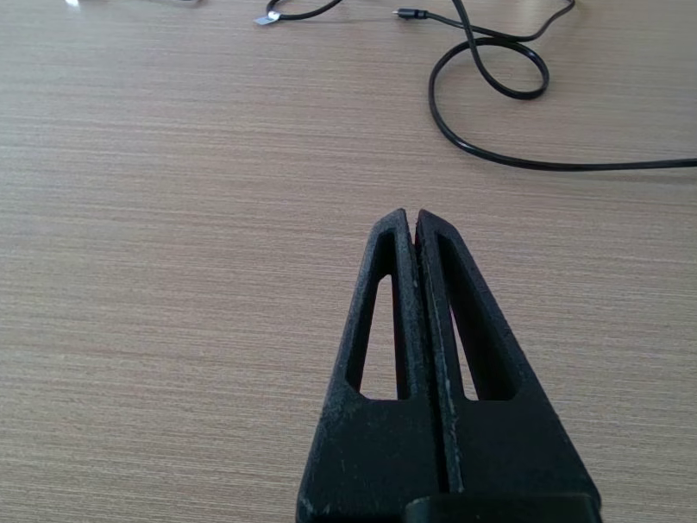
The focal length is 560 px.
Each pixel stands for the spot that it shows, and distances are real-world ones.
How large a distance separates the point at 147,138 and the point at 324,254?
0.425 feet

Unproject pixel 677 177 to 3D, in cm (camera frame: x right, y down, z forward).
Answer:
(16.9, -4.3, 28.0)

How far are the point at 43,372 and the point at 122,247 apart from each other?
64 mm

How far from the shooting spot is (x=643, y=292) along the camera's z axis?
0.233m

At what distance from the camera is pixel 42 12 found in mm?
399

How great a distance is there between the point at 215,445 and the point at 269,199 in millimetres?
122

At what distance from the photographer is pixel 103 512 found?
0.178m

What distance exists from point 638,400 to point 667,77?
0.236 meters

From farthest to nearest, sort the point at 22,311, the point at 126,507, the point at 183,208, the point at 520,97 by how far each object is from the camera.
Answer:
1. the point at 520,97
2. the point at 183,208
3. the point at 22,311
4. the point at 126,507

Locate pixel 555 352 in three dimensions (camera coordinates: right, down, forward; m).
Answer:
(0.079, 0.035, 0.214)

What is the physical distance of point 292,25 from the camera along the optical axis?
383 mm

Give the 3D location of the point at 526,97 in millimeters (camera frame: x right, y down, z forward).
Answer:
(104, -96, 323)

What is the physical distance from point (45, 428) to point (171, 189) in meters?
0.125

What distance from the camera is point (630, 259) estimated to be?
24.4 centimetres

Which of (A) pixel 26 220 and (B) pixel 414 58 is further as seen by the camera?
(B) pixel 414 58

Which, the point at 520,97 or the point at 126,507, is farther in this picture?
the point at 520,97

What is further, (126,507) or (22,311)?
(22,311)

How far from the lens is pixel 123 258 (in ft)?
0.811

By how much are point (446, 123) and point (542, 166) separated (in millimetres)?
60

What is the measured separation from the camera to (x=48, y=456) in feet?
0.625

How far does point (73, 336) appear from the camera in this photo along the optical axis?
8.72 inches

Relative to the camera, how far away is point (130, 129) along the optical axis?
31.0 cm

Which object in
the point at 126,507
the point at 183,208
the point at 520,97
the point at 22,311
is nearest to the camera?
the point at 126,507
